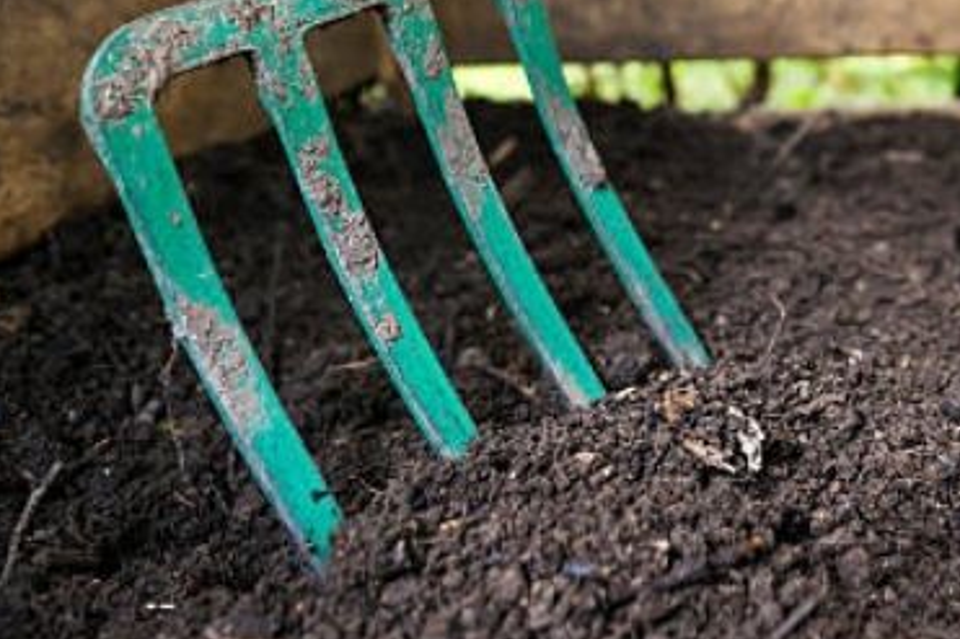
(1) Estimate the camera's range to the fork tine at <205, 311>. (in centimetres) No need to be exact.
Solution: 56
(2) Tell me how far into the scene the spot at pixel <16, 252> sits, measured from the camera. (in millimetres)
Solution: 740
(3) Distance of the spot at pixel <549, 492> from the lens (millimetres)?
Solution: 582
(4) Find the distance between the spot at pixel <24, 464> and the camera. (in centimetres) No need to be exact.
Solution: 61
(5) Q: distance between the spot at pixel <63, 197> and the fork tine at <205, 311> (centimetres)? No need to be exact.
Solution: 26
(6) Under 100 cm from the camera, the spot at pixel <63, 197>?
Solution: Yes
